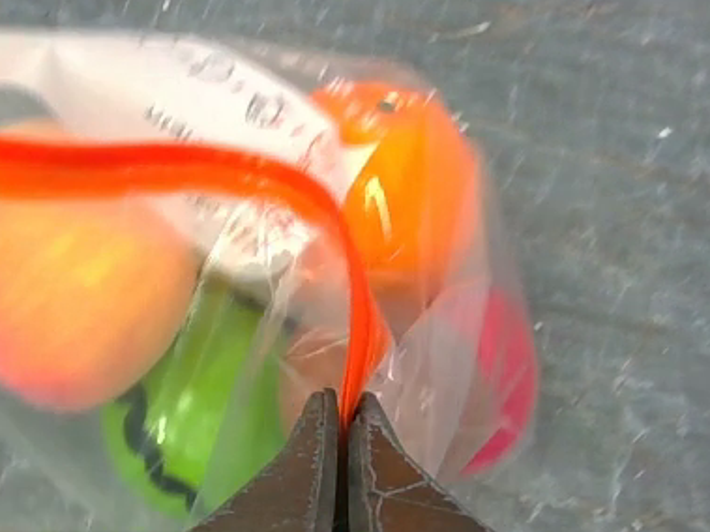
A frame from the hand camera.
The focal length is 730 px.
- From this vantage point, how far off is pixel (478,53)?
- ~395mm
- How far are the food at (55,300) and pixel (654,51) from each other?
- ~350mm
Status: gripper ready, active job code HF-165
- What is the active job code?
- The active job code is HF-165.
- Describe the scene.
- A gripper is holding an orange strap above a clear bag on a grey surface. Inside the bag are several colourful, rounded objects that look like toy fruit, including a green one with dark wavy lines, along with a white printed label.
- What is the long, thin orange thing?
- A ribbon or strap
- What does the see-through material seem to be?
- Thin clear plastic
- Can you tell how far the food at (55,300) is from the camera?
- ~177mm
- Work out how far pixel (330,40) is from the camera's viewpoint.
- ~391mm
